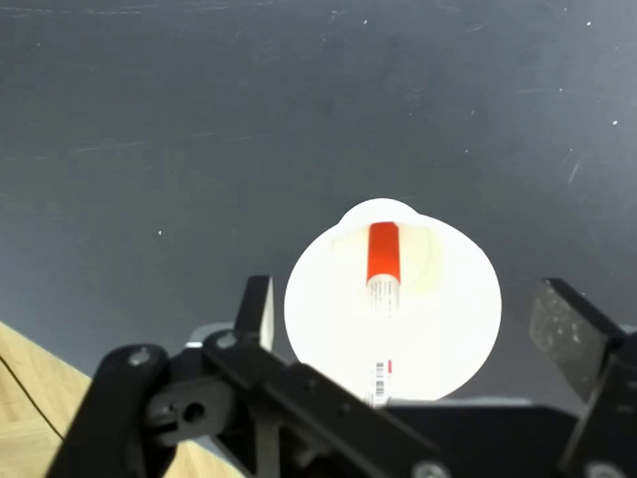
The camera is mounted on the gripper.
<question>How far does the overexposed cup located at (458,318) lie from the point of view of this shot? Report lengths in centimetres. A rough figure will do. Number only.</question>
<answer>23</answer>
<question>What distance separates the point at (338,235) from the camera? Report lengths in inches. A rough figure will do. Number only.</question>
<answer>8</answer>
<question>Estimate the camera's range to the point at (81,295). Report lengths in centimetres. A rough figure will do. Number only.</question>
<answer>34</answer>
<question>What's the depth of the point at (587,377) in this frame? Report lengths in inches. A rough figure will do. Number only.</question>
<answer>5</answer>
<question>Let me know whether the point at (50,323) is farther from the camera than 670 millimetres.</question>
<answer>Nope.</answer>
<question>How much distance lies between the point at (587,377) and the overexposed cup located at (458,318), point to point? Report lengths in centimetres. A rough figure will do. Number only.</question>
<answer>10</answer>
